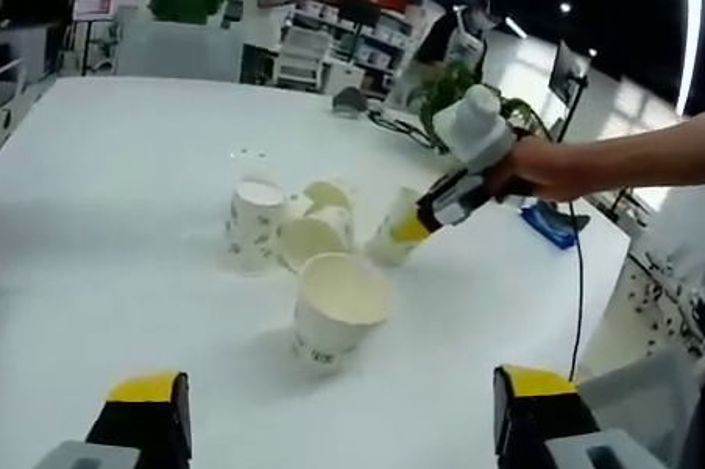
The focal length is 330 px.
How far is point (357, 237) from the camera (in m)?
0.479
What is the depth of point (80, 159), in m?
0.410
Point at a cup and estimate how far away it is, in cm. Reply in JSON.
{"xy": [342, 299], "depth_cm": 24.7}
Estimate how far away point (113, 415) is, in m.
0.066
